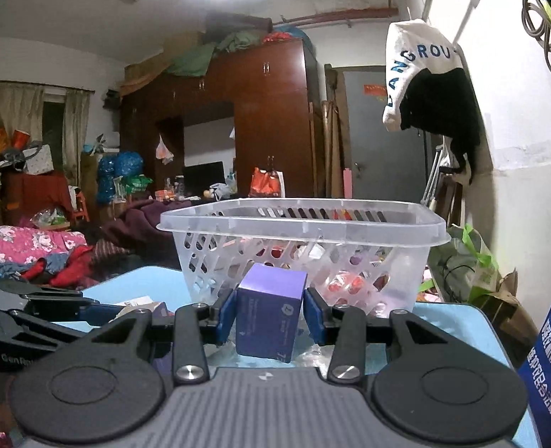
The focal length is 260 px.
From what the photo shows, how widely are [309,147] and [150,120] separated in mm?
2106

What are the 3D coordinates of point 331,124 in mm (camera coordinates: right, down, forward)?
(580, -1034, 2594)

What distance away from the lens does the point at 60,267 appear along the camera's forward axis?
3.012 ft

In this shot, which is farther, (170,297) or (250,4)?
(250,4)

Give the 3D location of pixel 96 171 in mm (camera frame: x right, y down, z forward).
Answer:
(-2350, -707, 2878)

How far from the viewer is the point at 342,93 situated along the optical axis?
2.512 metres

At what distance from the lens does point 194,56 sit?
8.330 feet

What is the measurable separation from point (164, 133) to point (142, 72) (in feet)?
3.393

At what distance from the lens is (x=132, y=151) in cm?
314.2

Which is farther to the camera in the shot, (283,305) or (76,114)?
(76,114)

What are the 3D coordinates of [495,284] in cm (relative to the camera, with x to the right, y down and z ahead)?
(72.7, 19.2, 63.4)

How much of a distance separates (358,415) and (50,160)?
361.7cm

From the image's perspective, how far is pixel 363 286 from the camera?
0.662 feet

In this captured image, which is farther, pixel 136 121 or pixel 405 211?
pixel 136 121

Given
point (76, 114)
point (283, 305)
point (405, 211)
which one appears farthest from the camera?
point (76, 114)

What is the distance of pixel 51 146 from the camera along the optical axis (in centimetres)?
247.9

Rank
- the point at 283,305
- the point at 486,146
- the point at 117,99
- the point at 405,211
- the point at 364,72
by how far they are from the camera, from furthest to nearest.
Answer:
the point at 117,99, the point at 364,72, the point at 486,146, the point at 405,211, the point at 283,305

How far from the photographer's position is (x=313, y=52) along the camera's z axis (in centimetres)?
258.2

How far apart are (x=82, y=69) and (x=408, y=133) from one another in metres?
4.388

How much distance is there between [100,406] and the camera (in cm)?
3.6

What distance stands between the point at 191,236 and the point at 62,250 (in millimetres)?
1706

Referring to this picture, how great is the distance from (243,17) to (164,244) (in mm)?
2863

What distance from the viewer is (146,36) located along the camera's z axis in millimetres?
2684
